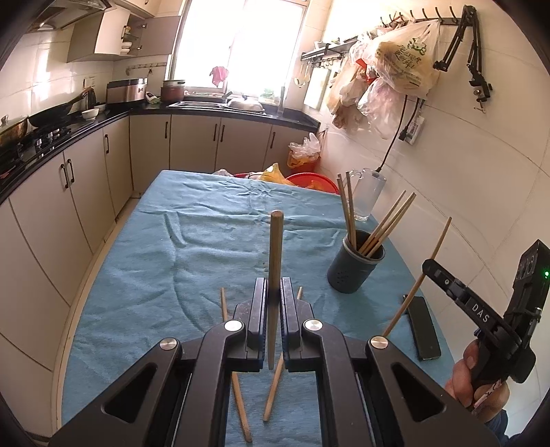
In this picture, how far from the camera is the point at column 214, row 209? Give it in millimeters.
492
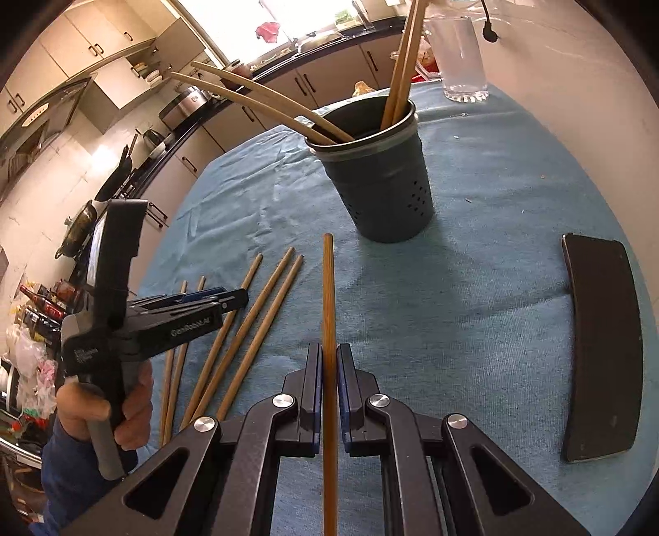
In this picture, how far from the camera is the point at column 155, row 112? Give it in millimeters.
1384
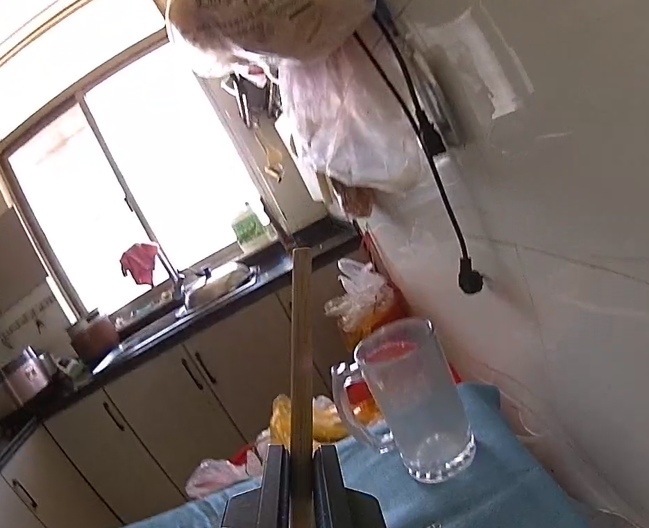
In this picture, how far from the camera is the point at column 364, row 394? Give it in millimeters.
903
